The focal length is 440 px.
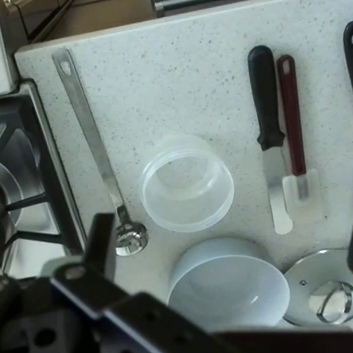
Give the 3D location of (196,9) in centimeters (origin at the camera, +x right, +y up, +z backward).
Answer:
(2.3, 20.2, -53.6)

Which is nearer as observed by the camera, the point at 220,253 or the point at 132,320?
the point at 132,320

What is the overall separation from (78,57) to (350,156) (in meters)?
0.38

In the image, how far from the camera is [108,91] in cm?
52.6

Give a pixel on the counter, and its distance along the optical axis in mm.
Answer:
(177, 86), 532 mm

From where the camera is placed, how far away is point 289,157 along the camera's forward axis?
1.938ft

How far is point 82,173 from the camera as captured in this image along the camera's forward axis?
575mm

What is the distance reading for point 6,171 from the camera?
0.58 metres

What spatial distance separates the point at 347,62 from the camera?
53.0cm

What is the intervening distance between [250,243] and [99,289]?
1.799 feet

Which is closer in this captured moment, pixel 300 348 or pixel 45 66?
pixel 300 348

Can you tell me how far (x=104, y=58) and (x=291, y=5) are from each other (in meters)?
0.22

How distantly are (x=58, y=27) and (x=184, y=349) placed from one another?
2.049 feet

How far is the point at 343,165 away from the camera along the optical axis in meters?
0.61

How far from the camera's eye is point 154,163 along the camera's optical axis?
1.772 feet

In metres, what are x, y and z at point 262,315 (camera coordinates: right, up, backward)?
(0.129, -0.210, -0.663)

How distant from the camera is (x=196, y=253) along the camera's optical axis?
619mm

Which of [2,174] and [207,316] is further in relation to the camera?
[207,316]
